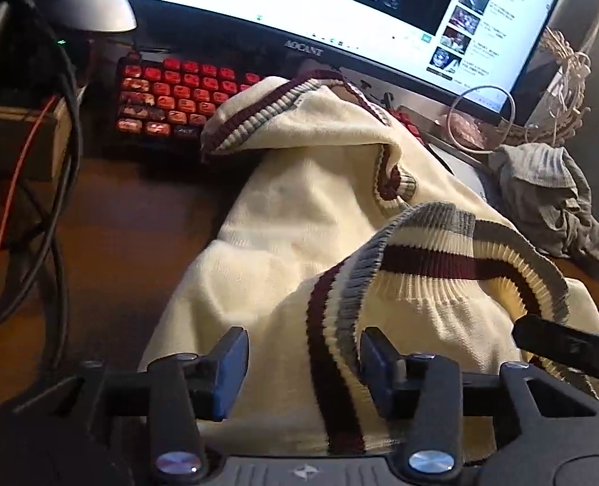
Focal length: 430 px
Question: I'm trying to figure out if point (304, 84) or point (148, 233) is closer to the camera. Which?
Answer: Point (148, 233) is closest.

Question: Tell me the distance between point (520, 464) and point (138, 355).
Answer: Roughly 188 millimeters in a straight line.

Question: Distance, point (304, 84) to point (223, 43)?
Answer: Straight line: 125 millimeters.

